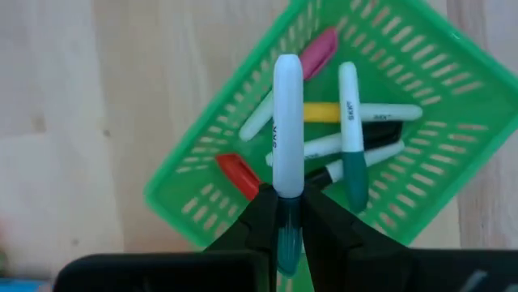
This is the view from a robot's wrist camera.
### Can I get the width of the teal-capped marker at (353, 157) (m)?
0.011 m

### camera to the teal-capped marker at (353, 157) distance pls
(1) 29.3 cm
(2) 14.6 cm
2

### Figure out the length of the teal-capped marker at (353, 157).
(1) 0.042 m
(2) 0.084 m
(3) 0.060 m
2

